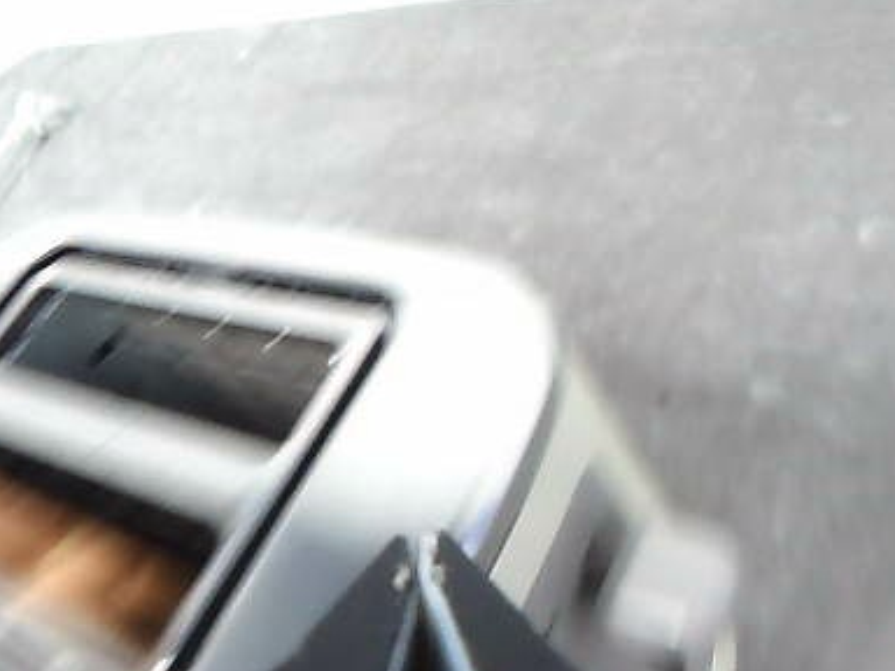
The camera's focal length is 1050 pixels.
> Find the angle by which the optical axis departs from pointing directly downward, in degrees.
48°.
